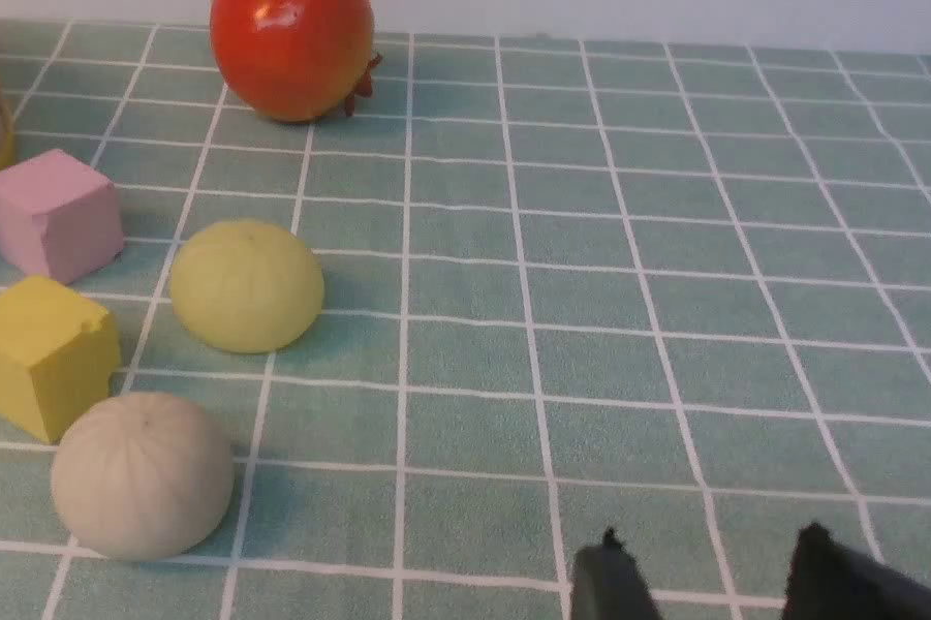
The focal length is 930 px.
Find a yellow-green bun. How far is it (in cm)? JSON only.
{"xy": [246, 286], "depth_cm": 32.5}
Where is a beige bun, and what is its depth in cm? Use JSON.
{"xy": [144, 490], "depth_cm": 25.6}
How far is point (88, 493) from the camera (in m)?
0.258
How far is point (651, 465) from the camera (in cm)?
30.9
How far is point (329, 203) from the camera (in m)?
0.422
